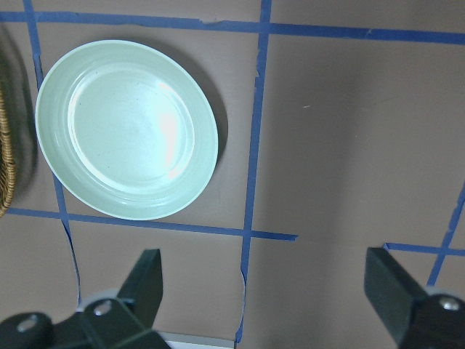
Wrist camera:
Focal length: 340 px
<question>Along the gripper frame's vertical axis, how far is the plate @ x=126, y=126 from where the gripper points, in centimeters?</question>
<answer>You'd move 4.4 centimeters up.</answer>
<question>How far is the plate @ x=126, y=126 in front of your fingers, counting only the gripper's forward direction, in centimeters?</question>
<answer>Something like 22.9 centimeters.</answer>
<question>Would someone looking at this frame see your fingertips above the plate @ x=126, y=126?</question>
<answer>No.</answer>
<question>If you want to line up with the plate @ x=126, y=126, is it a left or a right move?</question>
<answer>From what I can see, left.</answer>
